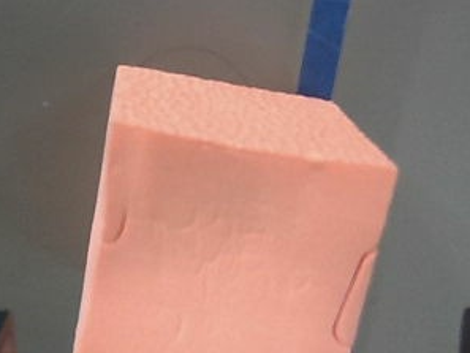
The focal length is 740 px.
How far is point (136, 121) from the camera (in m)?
0.144
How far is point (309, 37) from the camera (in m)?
0.197
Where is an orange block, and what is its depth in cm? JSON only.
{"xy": [244, 197], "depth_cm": 14.6}
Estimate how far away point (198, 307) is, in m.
0.152
